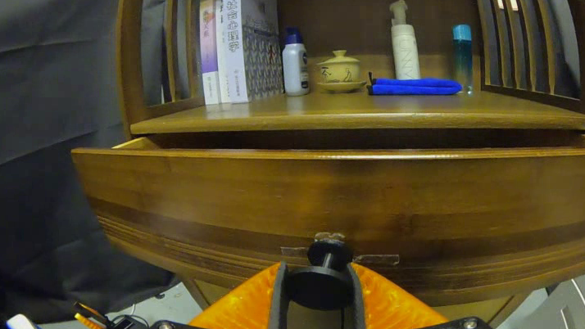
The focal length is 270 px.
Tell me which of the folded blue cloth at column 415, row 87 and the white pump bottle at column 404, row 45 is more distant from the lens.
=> the white pump bottle
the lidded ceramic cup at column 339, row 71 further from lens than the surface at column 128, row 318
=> no
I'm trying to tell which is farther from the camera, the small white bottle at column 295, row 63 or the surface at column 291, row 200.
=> the small white bottle at column 295, row 63
